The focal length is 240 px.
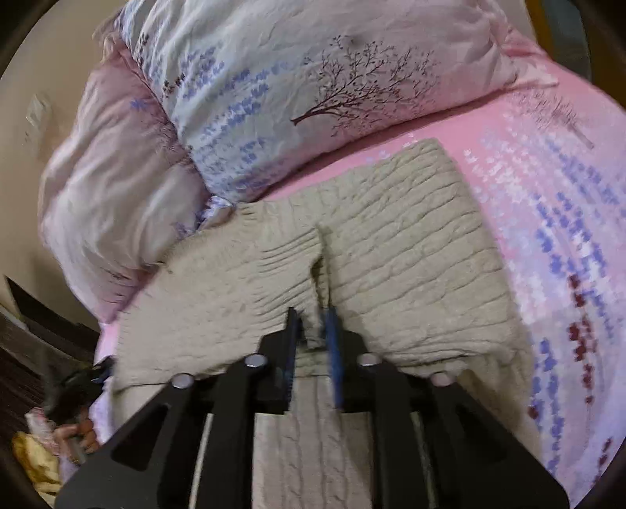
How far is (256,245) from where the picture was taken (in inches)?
8.51

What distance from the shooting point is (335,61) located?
144 millimetres

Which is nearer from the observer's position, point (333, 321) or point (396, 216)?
point (333, 321)

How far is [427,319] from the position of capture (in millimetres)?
98

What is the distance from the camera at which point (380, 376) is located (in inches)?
2.79

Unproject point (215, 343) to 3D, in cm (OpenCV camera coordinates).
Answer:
(-7.6, 6.9, 16.9)

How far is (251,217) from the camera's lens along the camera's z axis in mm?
237

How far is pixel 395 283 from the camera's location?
118 millimetres

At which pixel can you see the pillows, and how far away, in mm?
(294,86), 164 mm

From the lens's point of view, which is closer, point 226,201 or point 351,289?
point 351,289

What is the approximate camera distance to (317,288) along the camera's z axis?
5.74 inches

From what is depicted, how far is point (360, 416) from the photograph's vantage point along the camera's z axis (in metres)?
0.100

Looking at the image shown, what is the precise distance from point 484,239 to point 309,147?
17.0 centimetres

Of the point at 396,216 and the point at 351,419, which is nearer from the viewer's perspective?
the point at 351,419

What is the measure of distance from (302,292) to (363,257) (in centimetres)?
4.4

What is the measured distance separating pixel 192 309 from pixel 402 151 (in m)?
0.232

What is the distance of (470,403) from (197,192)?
0.334 metres

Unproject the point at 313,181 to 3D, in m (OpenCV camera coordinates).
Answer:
(0.001, -0.071, 0.222)
